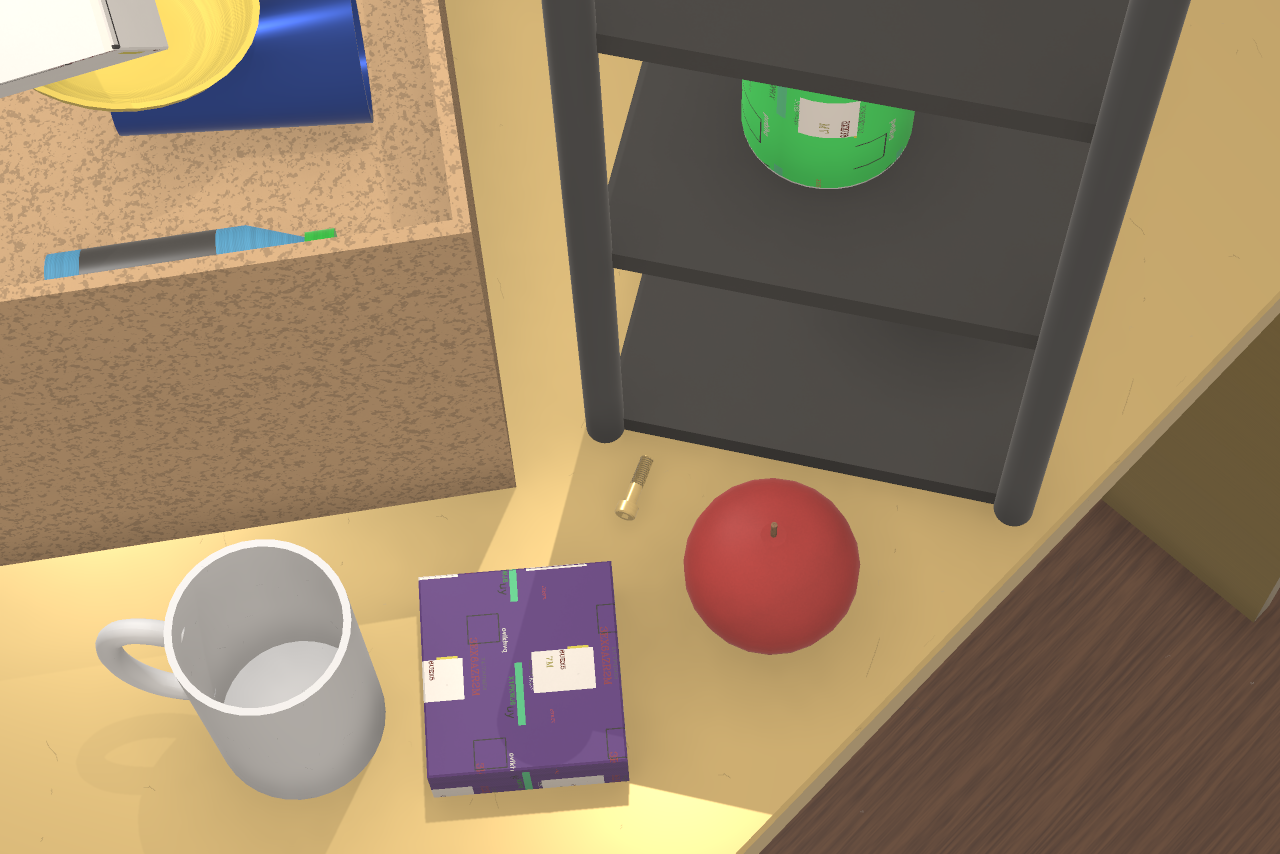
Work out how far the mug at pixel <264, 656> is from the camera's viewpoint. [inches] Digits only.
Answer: 39.7
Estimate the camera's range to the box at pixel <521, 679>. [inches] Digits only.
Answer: 38.4
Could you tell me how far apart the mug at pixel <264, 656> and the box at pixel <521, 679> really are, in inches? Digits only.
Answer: 4.5
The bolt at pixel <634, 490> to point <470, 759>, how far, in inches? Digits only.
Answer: 5.6
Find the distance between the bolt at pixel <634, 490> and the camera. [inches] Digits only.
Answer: 40.7
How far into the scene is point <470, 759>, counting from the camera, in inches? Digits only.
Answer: 37.9
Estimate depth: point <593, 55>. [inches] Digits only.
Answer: 31.1
